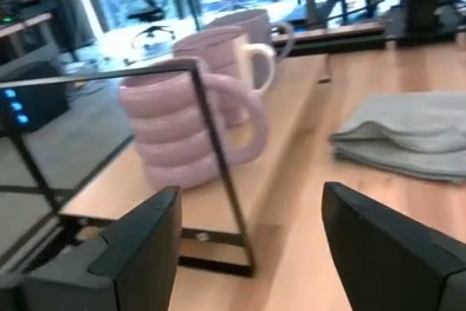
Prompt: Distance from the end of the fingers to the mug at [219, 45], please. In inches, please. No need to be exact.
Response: About 12in straight-line.

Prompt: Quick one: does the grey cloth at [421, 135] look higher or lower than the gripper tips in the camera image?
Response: In the camera image, the grey cloth at [421, 135] appears higher than the gripper tips.

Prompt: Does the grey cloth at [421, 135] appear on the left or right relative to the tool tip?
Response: Looks like right.

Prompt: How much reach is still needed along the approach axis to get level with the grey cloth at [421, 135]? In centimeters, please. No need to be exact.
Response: Around 27cm to go.

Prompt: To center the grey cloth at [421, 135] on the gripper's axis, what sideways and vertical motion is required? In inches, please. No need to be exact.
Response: It's 8in to the right and 3in down.

